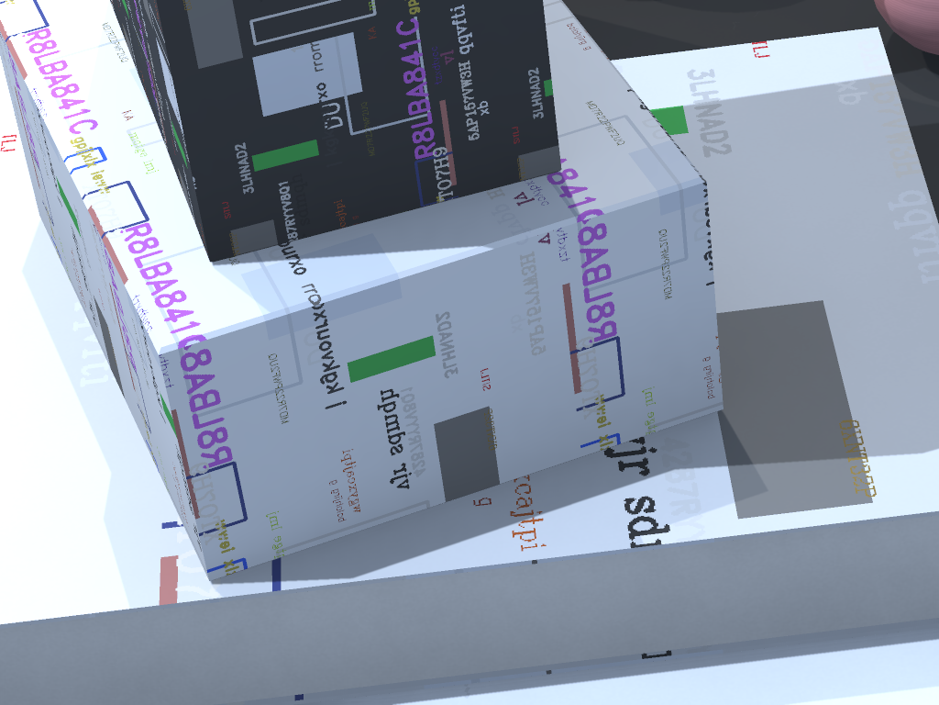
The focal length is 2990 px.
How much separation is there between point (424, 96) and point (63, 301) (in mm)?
127

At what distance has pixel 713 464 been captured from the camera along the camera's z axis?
55.3 centimetres

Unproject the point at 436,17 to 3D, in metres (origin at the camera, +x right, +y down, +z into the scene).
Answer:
(-0.006, -0.057, 0.509)

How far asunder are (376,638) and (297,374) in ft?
0.189

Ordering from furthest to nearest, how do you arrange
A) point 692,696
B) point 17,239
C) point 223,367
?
point 17,239 > point 692,696 > point 223,367

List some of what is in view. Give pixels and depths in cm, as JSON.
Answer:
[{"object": "box", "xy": [371, 314], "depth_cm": 52.1}]

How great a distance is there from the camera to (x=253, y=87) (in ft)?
1.663

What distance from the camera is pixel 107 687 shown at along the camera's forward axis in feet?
1.817

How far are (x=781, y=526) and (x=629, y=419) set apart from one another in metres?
0.037

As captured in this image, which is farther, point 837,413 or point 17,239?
point 17,239

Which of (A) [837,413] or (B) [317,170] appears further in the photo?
(A) [837,413]

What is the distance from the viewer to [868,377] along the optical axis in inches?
22.34

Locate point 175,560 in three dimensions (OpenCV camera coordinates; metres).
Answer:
(-0.054, 0.038, 0.549)

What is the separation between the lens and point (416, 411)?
1.761ft

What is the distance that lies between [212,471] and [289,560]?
1.08 inches

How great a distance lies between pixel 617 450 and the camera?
0.559 m

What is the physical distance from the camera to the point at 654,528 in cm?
54.1

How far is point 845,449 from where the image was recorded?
55.2 centimetres
